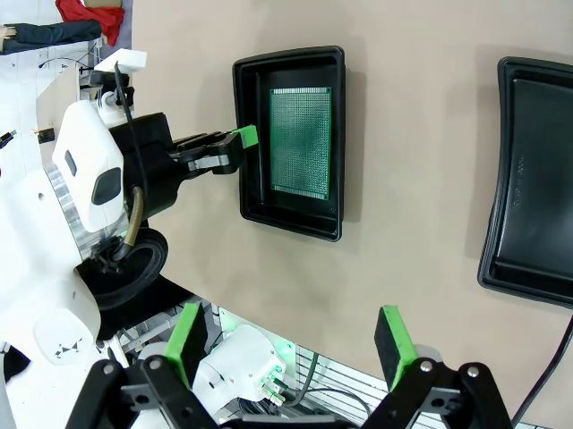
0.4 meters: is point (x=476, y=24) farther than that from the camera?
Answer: No.
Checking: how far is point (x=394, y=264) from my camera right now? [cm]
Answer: Maybe 32.0 centimeters.
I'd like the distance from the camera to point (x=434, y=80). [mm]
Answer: About 241 millimeters.
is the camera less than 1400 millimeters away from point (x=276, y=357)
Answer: Yes.
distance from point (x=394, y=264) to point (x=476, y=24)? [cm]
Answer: Around 24.8 centimeters.
